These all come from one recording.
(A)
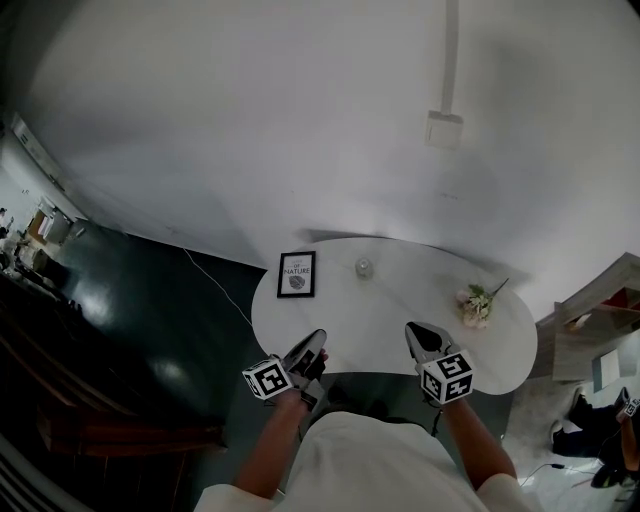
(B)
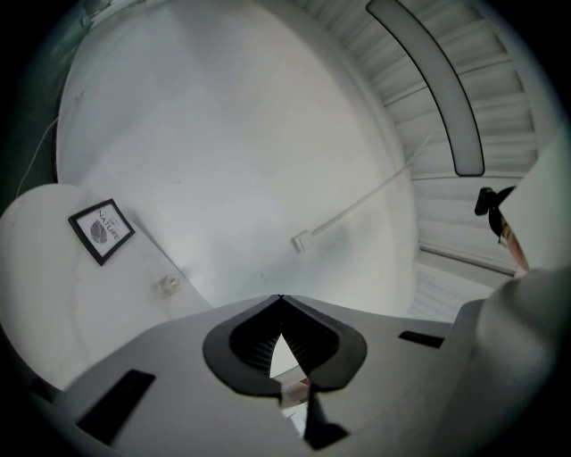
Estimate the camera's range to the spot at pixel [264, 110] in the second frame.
23.9 inches
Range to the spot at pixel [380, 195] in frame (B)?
36.7 inches
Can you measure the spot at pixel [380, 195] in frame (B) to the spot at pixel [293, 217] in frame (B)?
30.6 inches
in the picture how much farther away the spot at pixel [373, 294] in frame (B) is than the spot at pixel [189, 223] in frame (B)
18.2 inches
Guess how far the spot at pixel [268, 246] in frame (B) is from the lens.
27.4 inches
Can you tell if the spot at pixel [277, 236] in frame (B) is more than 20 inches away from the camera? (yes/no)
Yes
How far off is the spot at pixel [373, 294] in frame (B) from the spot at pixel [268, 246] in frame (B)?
43.0 inches
